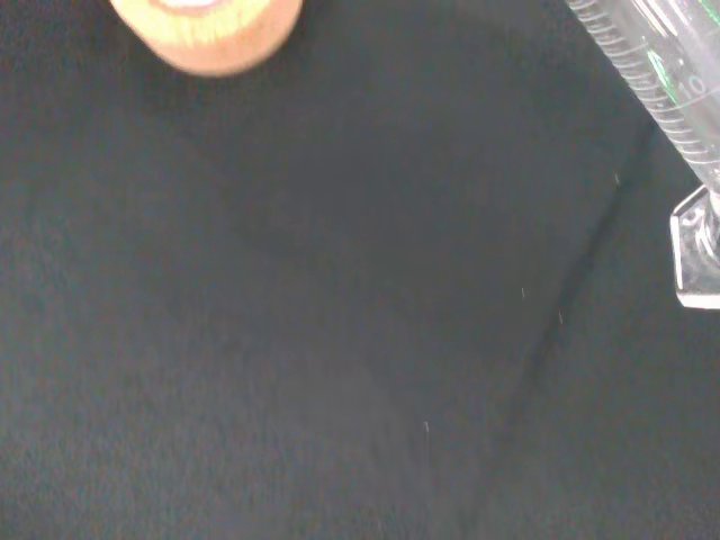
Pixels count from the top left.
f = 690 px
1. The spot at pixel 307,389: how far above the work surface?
0.0 cm
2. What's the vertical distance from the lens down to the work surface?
29.2 cm
